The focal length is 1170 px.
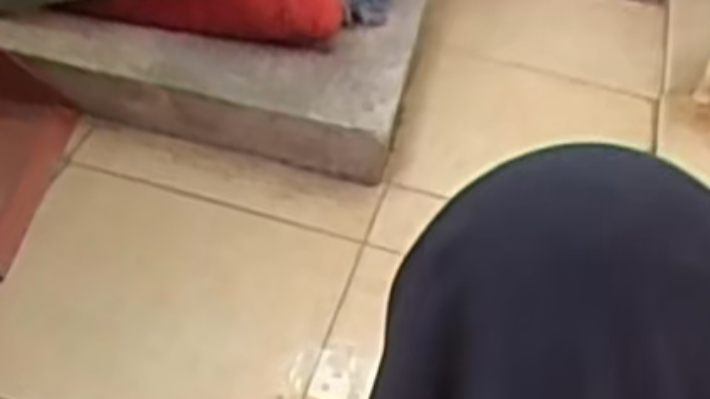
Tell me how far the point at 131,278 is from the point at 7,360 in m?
0.13

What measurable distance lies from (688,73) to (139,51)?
0.74 meters

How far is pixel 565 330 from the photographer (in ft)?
1.13

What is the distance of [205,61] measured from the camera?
1.22 meters

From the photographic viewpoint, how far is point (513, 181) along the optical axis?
38.3 cm

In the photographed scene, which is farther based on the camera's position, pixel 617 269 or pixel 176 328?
pixel 176 328

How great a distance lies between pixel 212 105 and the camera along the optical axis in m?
1.18

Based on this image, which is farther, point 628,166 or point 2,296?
point 2,296

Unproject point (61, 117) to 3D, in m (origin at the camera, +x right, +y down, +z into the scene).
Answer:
(-0.295, -0.083, 1.158)

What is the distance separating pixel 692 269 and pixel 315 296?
65.5 centimetres

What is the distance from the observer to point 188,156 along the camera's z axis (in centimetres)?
116.7

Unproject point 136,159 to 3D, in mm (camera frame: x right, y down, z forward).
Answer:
(-218, -40, 1151)

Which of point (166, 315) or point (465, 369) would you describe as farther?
point (166, 315)

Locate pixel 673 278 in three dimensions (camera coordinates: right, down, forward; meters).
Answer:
(0.092, 0.023, 0.348)

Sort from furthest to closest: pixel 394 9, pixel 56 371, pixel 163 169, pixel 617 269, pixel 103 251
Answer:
1. pixel 394 9
2. pixel 163 169
3. pixel 103 251
4. pixel 56 371
5. pixel 617 269

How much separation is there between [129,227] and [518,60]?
61.5 centimetres

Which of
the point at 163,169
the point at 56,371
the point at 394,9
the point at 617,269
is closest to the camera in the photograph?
the point at 617,269

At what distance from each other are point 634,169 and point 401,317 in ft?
0.28

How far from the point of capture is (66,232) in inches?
40.13

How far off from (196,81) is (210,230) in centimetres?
20.1

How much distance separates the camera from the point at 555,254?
35.2 cm

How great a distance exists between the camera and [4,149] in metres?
1.09

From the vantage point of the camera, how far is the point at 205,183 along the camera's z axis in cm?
112.7
